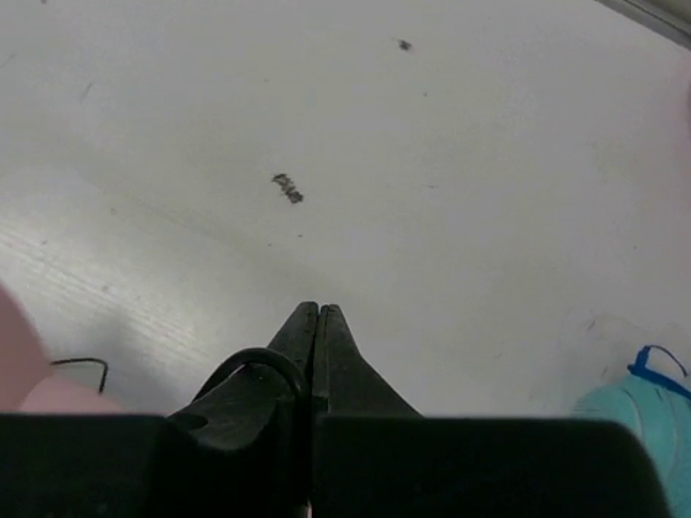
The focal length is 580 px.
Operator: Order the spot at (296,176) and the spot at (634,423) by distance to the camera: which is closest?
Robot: It's the spot at (634,423).
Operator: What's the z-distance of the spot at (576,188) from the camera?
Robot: The camera is 19.1 inches from the spot at (576,188).
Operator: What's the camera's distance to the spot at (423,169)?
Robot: Around 18.4 inches.
